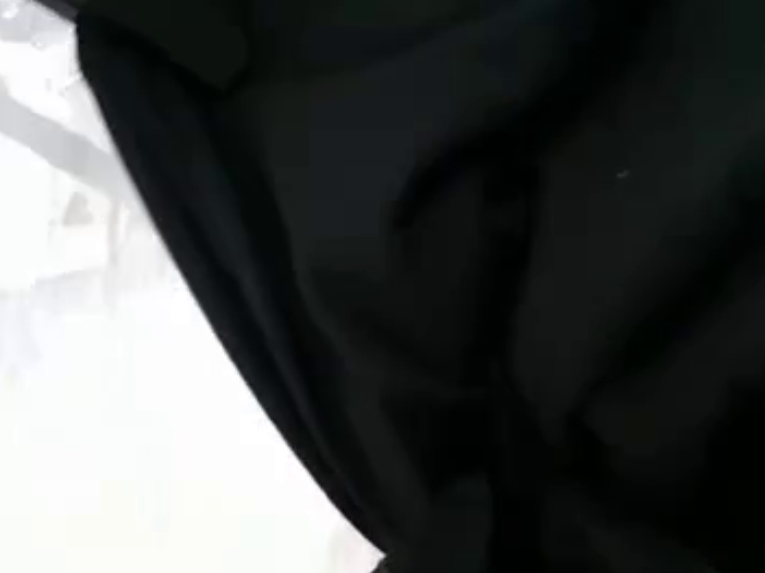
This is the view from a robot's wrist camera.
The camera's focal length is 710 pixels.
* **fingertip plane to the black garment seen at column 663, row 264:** 0.7 inches
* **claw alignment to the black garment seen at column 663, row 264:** 0.9 inches to the right, 1.3 inches up
